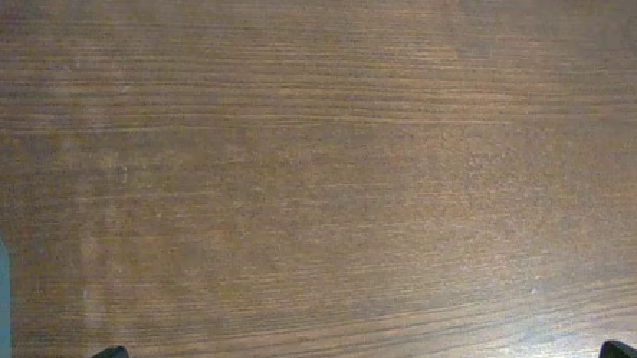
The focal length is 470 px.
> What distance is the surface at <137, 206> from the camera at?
32.8 centimetres
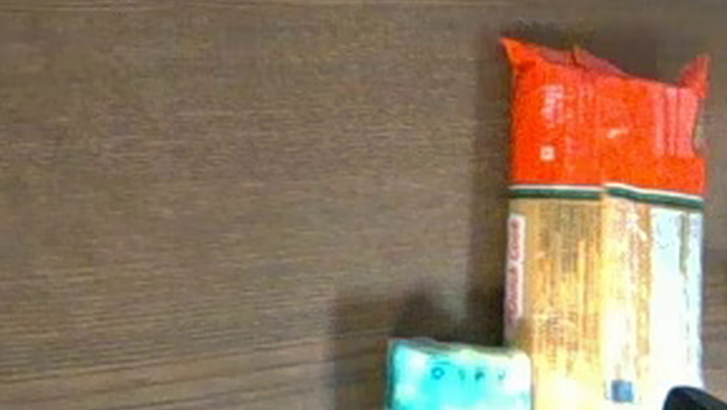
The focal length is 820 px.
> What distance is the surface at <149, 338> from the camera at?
32.1 centimetres
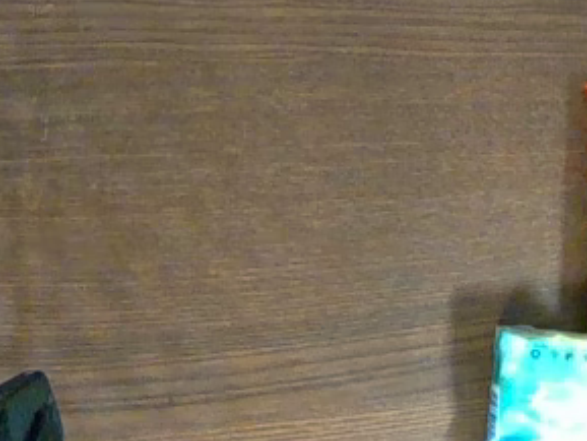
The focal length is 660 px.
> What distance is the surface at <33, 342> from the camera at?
32.8 centimetres
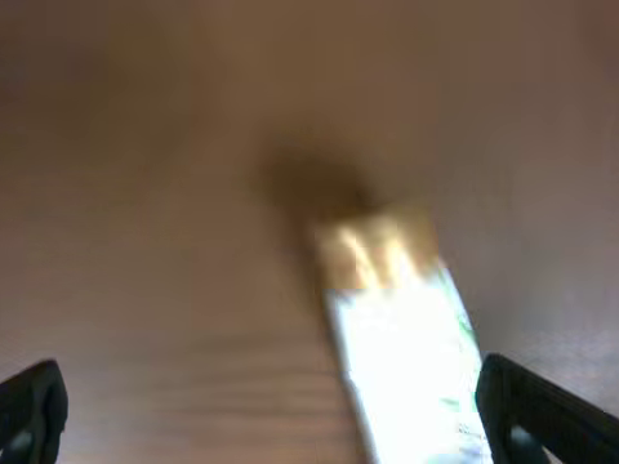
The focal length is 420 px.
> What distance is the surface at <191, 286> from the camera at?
21.6 centimetres
